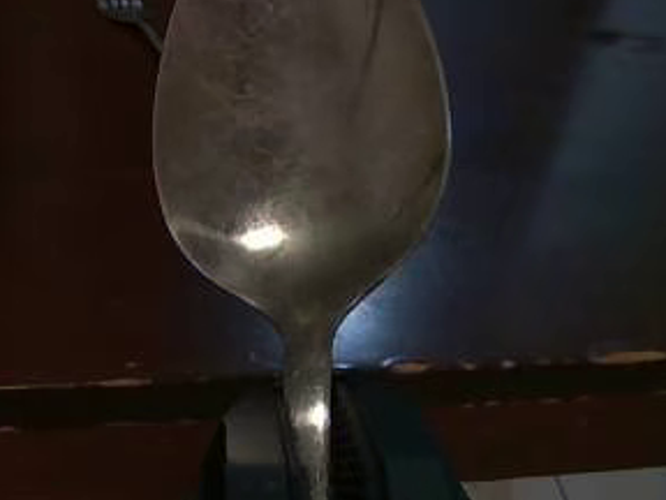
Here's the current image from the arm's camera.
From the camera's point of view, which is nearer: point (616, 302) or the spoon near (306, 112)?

Looks like the spoon near (306, 112).

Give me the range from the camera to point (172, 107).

I'd say 0.135 m.

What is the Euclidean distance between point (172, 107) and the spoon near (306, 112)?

Around 0.020 m, point to point.

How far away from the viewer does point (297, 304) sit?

0.125 m, roughly.

